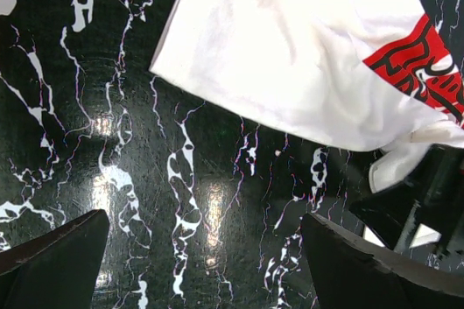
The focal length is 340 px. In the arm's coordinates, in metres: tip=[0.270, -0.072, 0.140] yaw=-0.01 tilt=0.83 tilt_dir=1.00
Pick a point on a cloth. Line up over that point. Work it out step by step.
Cloth: pixel (325, 52)
Where the gripper would land: (119, 172)
Offset right in the picture ≈ 0.204 m
Offset up in the picture ≈ 0.103 m
Picture right, in the arm's axes = (cos(yaw), sin(yaw)) = (cos(-0.01), sin(-0.01)) = (1.000, -0.010)
Picture up, in the arm's axes = (-sin(yaw), cos(yaw)) = (0.010, 1.000)
Move = offset right × picture right + offset up × picture up = 0.204 × (1.000, -0.010) + 0.103 × (0.010, 1.000) = (0.205, 0.101) m
Target = tip + move = (0.270, -0.072) + (0.205, 0.101) = (0.475, 0.029) m
Length of the move = √(0.205² + 0.101²) = 0.229 m
Lined up to begin with (within 0.02 m)? 0.229 ≥ 0.02, so no
